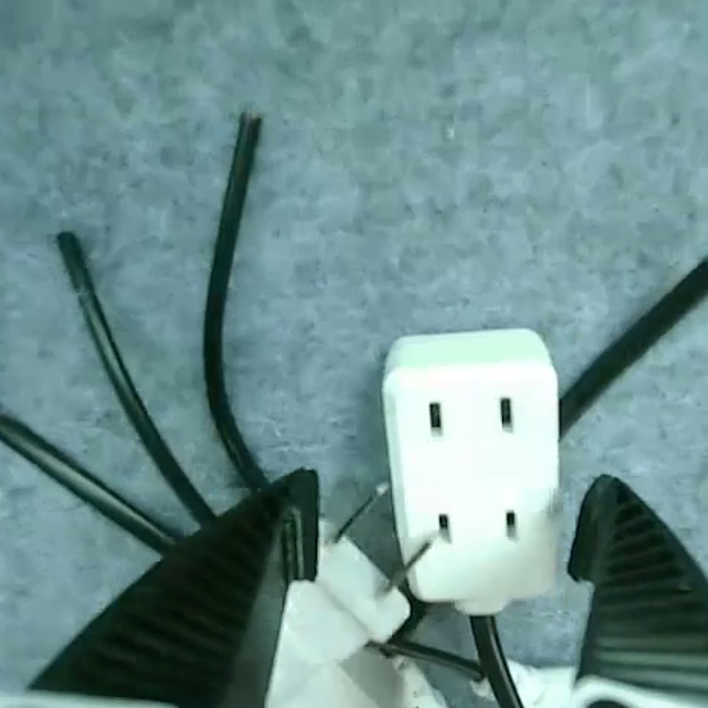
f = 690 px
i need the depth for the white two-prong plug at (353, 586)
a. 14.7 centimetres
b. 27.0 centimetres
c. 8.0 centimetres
a.
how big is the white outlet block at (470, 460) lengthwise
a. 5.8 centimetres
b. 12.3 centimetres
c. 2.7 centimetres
a.
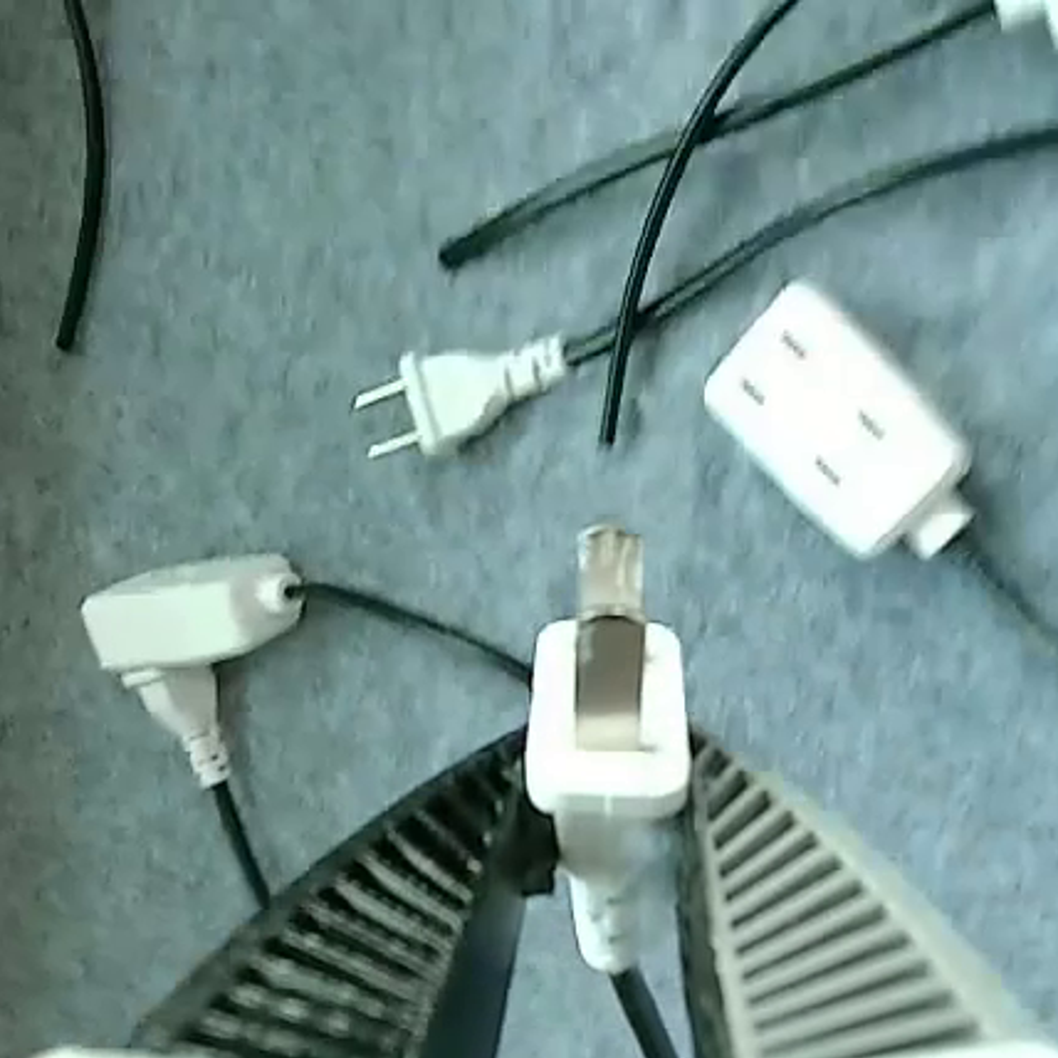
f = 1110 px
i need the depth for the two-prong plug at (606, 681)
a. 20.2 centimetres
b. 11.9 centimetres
b.
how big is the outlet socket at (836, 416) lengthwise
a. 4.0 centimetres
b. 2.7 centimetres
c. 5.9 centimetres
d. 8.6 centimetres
c.
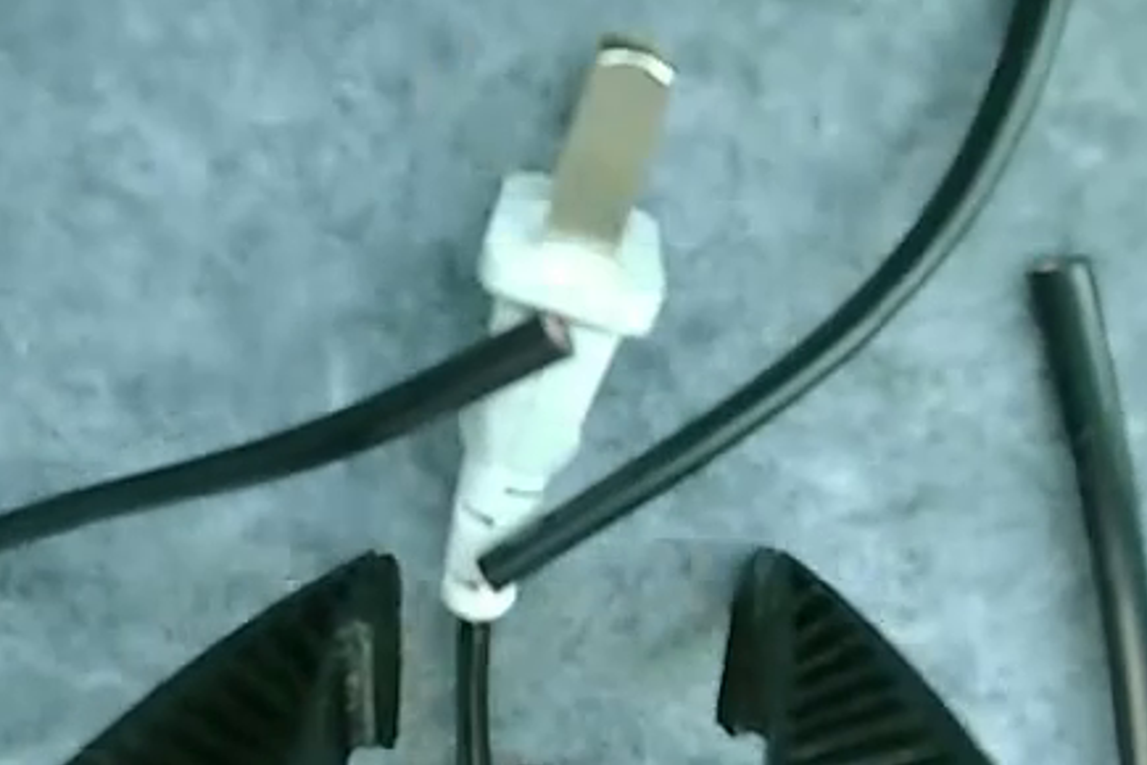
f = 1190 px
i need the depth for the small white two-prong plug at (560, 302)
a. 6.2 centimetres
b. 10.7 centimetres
b.
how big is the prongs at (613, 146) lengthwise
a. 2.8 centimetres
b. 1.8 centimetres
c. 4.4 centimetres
b.
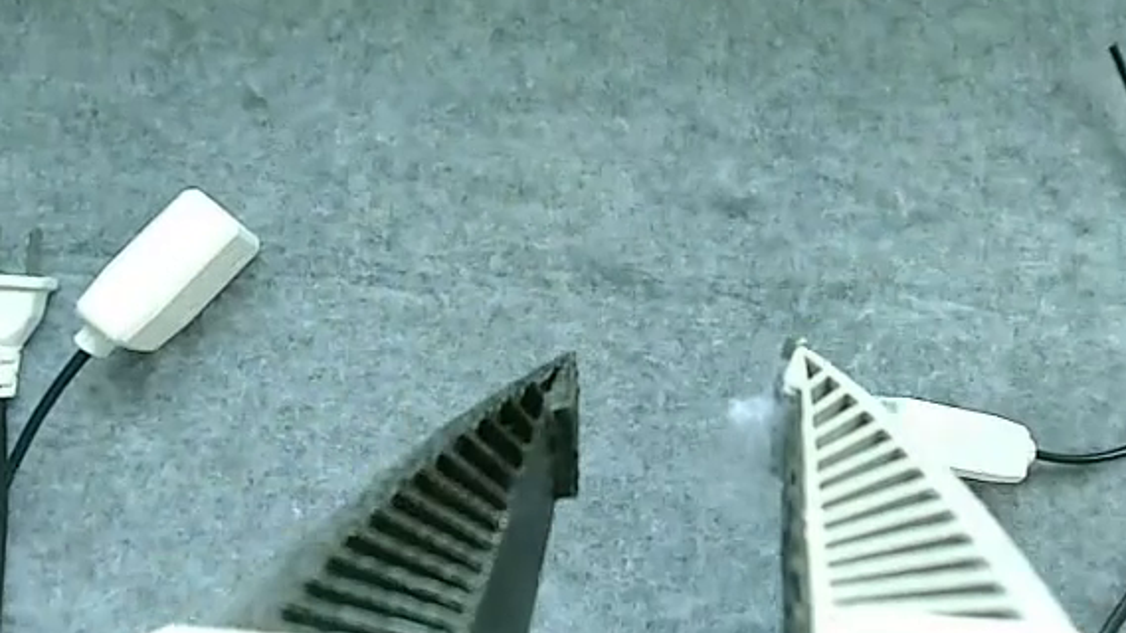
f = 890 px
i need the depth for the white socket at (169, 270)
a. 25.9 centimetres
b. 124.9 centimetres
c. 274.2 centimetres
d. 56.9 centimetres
a.
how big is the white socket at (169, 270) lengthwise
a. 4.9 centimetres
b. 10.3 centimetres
a.
